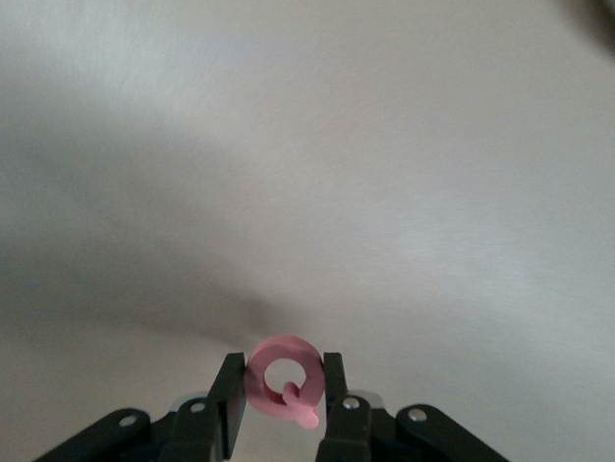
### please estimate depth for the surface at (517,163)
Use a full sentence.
Along the camera's viewing axis, the surface at (517,163) is 205 millimeters out.

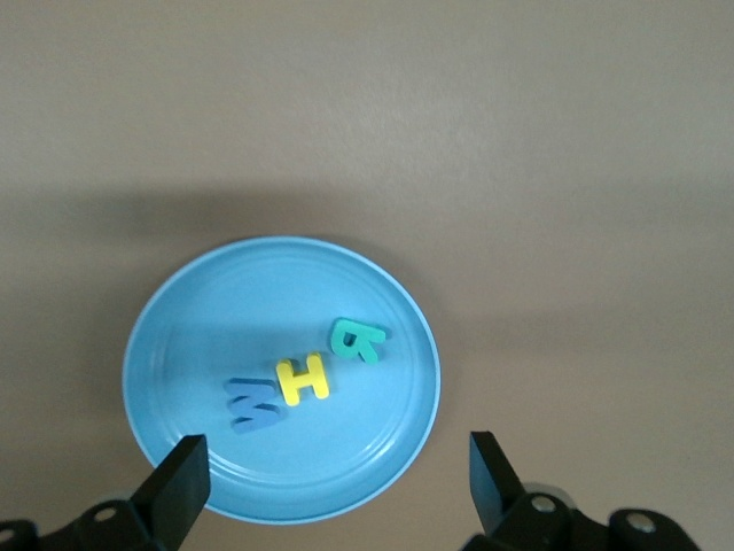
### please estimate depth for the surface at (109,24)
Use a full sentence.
Along the camera's viewing axis, the surface at (109,24) is 246 millimeters out.

